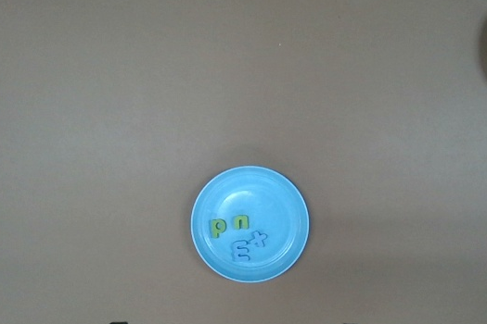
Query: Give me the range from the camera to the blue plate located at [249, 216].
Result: about 62.9 cm
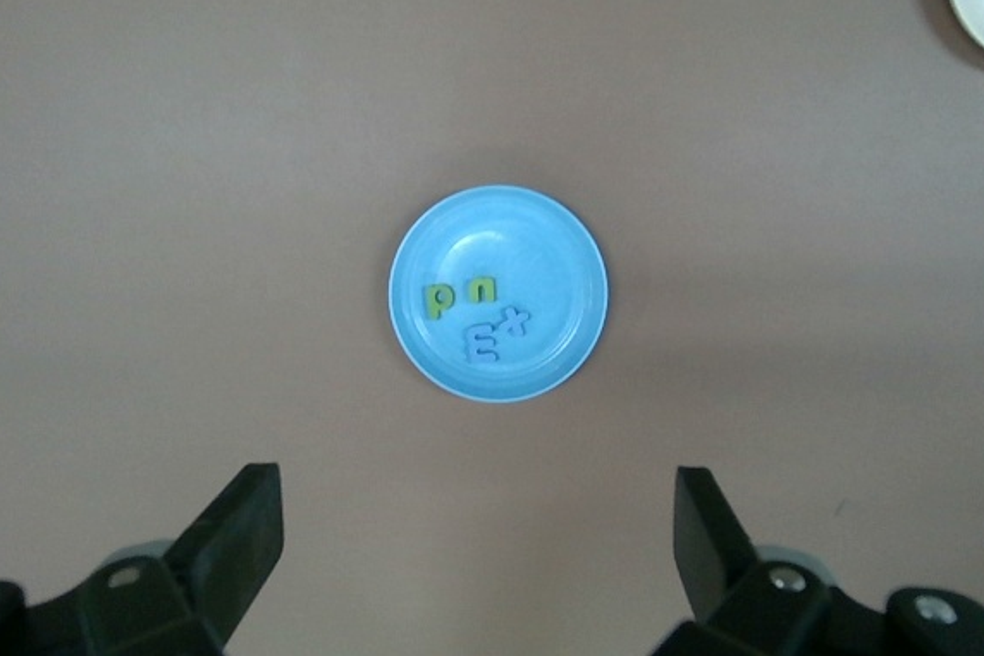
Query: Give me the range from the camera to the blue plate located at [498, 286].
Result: about 63.0 cm
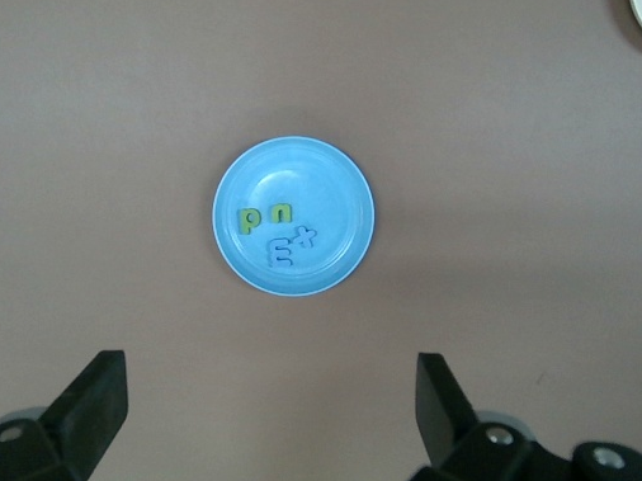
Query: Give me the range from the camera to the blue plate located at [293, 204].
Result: about 62.8 cm
